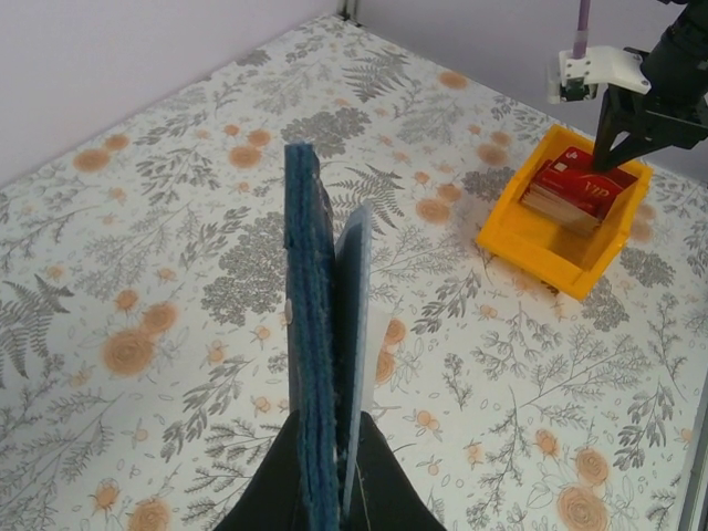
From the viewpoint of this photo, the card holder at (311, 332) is 6.1 cm away.
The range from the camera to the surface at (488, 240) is 51.6 cm.
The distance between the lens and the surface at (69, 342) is 41.0 cm.
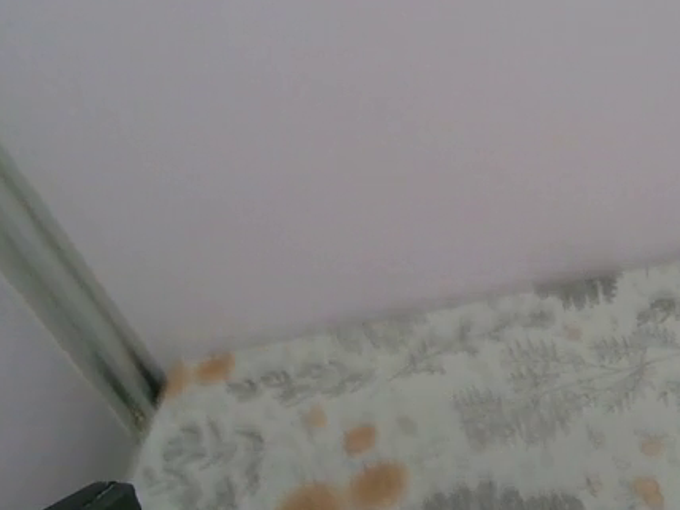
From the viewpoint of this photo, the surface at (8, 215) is 44.2 cm away.
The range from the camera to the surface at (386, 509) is 35.8 cm.
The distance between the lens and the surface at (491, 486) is 34.6 cm.
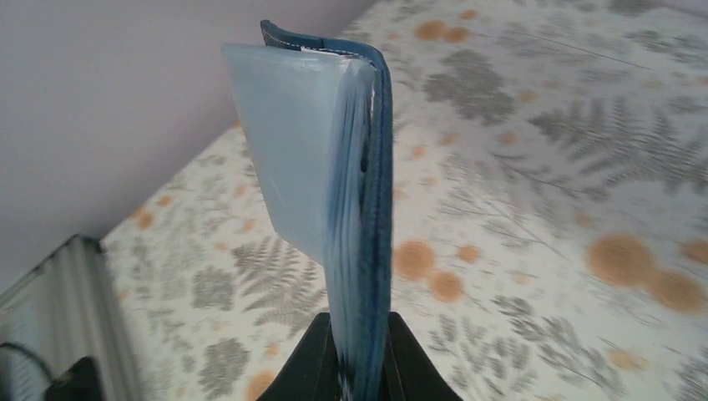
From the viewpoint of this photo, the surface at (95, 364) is 42.5 cm away.
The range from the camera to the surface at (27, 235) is 51.1 cm.
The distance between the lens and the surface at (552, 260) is 31.1 cm.
